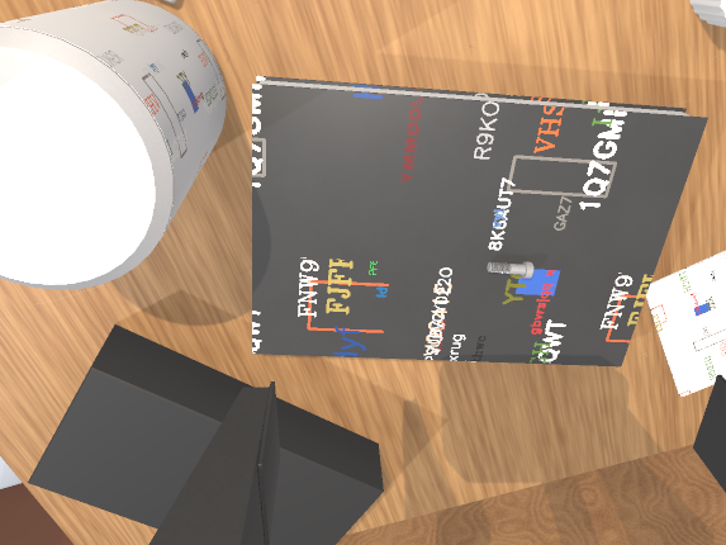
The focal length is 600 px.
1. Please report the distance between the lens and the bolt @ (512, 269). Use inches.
11.0 inches
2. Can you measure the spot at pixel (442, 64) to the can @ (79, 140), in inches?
6.3 inches
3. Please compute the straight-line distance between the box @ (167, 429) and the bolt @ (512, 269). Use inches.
7.3 inches
